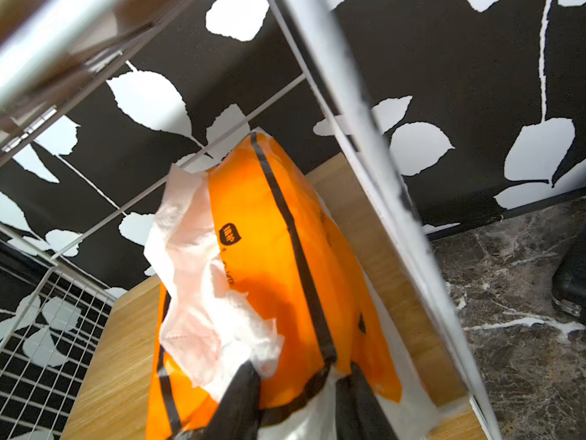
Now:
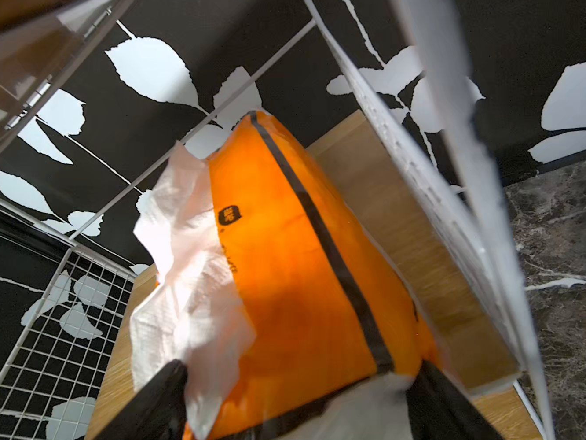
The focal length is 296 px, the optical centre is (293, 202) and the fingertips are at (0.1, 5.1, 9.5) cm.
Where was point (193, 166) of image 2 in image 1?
[190, 183]
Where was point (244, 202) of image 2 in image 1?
[240, 221]
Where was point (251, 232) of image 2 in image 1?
[247, 250]
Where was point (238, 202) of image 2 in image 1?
[234, 221]
